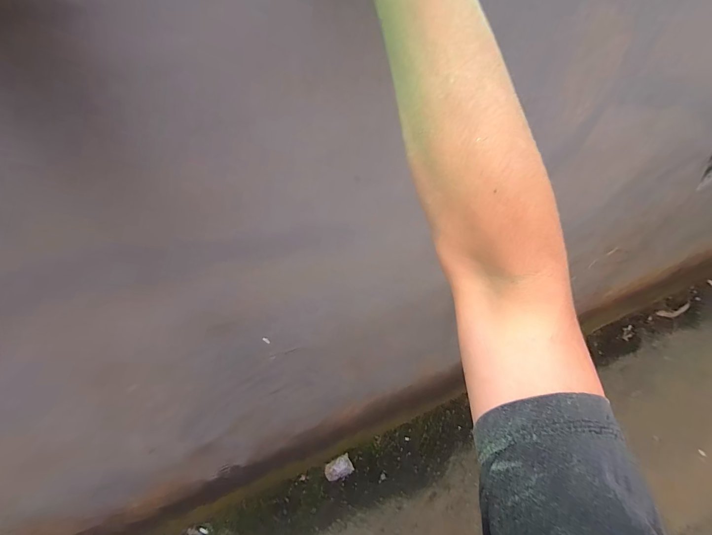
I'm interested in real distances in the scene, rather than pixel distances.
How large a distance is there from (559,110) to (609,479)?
1.421 feet

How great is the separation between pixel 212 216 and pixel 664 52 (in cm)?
61.4

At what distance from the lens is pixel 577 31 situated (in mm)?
331

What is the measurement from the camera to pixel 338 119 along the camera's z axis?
312mm

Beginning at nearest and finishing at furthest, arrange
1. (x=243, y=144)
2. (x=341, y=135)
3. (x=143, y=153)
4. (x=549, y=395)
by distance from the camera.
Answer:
1. (x=549, y=395)
2. (x=143, y=153)
3. (x=243, y=144)
4. (x=341, y=135)

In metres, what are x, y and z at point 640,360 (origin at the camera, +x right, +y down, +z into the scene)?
(1.430, 0.468, 1.537)

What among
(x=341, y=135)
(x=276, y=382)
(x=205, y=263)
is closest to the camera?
(x=341, y=135)

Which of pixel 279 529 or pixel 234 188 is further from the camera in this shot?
pixel 279 529

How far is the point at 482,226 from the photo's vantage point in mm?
180

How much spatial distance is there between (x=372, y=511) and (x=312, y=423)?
60.1cm

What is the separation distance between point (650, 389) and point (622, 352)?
7.39 inches

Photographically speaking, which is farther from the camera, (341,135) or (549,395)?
(341,135)

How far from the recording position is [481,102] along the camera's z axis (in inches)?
6.56

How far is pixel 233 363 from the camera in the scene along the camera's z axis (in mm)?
531

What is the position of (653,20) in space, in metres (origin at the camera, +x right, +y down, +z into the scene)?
(0.349, -0.290, 0.359)

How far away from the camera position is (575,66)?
36.7 centimetres

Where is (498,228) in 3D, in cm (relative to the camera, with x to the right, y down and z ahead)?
(8.2, -2.2, 17.4)

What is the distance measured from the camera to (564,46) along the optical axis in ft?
1.11

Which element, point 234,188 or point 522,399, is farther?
point 234,188

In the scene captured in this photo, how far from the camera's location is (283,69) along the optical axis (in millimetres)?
262

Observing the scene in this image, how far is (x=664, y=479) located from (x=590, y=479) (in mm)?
1668

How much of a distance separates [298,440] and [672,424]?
1548 mm

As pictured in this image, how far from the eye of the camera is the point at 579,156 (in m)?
0.50
